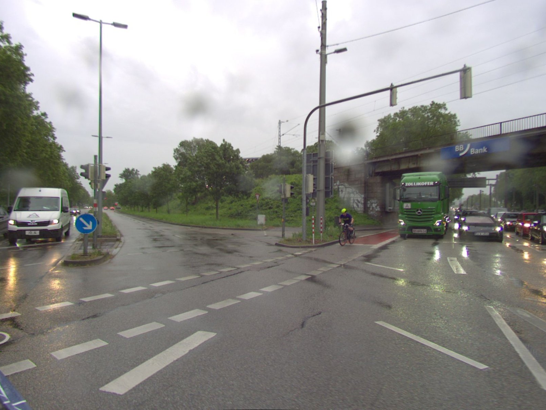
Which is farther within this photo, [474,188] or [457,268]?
[474,188]

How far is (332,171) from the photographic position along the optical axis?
759 inches

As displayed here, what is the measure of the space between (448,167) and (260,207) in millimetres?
19384

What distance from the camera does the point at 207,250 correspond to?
13159 millimetres

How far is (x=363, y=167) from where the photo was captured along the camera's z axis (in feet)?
116

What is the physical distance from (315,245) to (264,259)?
14.1 feet

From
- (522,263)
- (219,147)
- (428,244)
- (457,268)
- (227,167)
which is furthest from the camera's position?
(219,147)

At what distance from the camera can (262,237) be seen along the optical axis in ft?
65.1

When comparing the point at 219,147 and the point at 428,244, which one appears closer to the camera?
the point at 428,244

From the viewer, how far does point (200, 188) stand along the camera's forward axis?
118 feet

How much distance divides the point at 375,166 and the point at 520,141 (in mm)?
13345

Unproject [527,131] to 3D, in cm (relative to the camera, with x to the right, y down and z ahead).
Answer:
(1677, -475, 2309)

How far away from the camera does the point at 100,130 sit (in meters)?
15.9

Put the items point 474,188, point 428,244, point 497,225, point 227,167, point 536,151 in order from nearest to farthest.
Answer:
1. point 428,244
2. point 497,225
3. point 536,151
4. point 227,167
5. point 474,188

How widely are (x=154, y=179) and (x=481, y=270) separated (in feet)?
200

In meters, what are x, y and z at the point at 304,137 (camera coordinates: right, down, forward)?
(1.51, -3.11, 16.27)

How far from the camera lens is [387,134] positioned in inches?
2257

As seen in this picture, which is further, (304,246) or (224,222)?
(224,222)

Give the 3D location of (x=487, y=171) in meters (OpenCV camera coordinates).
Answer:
(20.28, -3.11, 32.90)

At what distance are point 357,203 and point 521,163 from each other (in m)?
14.4

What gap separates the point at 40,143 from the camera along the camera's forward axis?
40.2 m

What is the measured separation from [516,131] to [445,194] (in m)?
7.32

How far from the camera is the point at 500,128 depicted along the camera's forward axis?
23.6m
